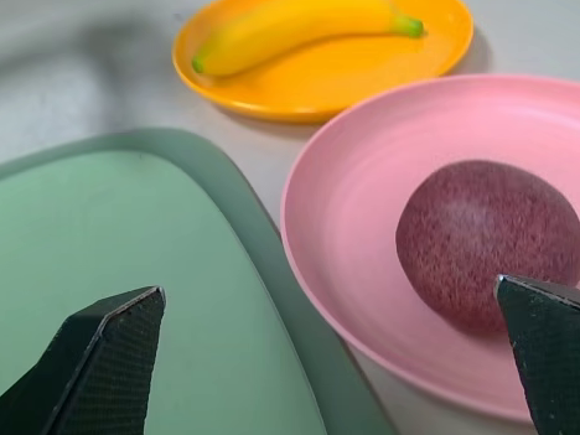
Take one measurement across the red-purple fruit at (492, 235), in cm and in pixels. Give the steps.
True size ≈ 5.7 cm
Edges: (413, 284), (560, 194)
Apparent size = √((560 − 413)² + (284 − 194)²) = 172 px
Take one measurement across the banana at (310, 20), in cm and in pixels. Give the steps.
True size ≈ 13.7 cm
Edges: (202, 42), (392, 4)
Apparent size = √((392 − 202)² + (42 − 4)²) = 194 px
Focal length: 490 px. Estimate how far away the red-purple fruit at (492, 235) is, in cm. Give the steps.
Depth = focal length × true size / apparent size = 490 × 5.7 / 172 = 16.2 cm
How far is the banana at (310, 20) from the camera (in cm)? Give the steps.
Depth = focal length × true size / apparent size = 490 × 13.7 / 194 = 34.6 cm
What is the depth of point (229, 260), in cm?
22.7
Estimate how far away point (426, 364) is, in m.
0.18
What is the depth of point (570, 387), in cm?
7.6
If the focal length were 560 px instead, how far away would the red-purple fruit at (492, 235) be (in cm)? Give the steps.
Depth = focal length × true size / apparent size = 560 × 5.7 / 172 = 18.6 cm
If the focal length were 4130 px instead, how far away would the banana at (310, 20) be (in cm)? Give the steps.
Depth = focal length × true size / apparent size = 4130 × 13.7 / 194 = 291.7 cm
